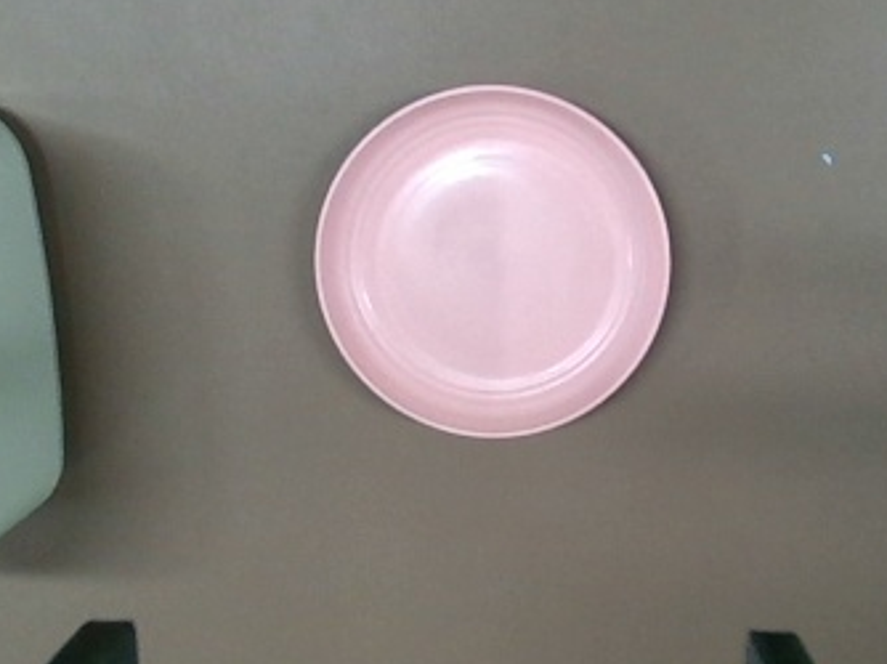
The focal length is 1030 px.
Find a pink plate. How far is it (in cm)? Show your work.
Pixel: (489, 235)
Endpoints: (317, 261), (667, 261)
Size in pixels = 667 - 317 = 350 px
Actual size: about 19.8 cm
Distance from the camera = focal length * actual size / size in pixels = 1030 * 19.8 / 350 = 58.3 cm
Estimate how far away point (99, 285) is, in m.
0.605
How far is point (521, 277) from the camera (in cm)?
59.0
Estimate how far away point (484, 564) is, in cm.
62.4
